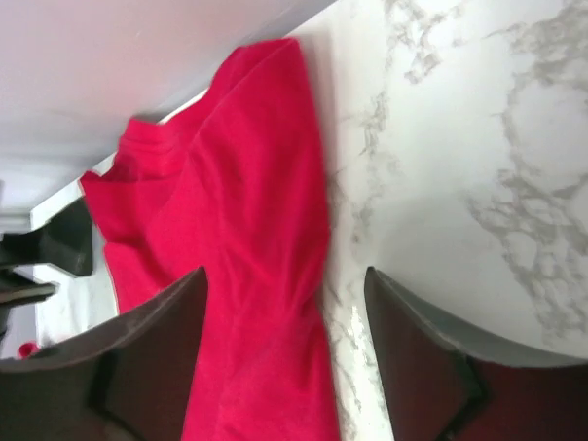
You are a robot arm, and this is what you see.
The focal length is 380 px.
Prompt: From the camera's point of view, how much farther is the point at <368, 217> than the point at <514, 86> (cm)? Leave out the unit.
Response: 3.8

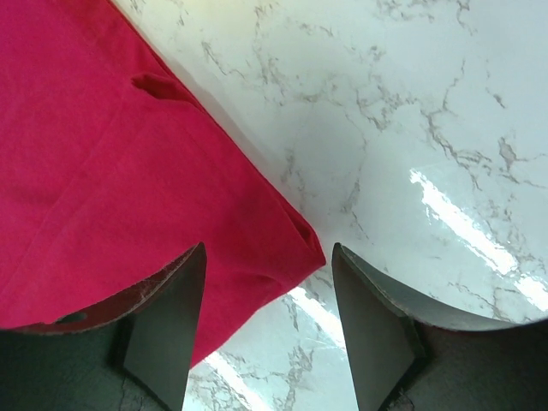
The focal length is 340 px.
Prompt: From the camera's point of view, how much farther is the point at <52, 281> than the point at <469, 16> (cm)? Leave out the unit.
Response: 7.8

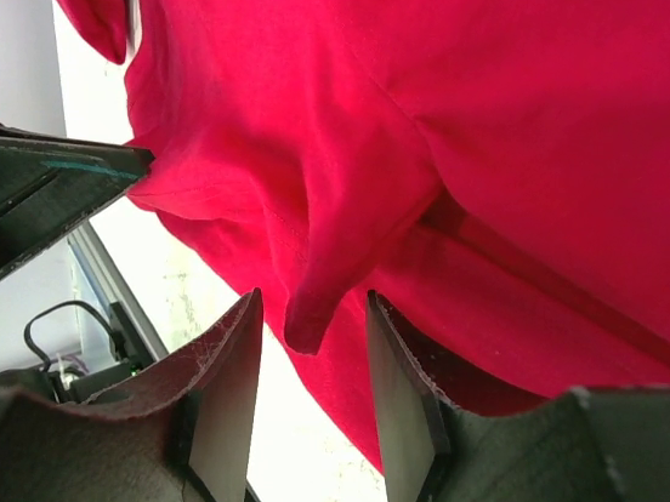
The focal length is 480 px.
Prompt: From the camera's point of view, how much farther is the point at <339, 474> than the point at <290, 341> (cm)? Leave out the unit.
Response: 8.7

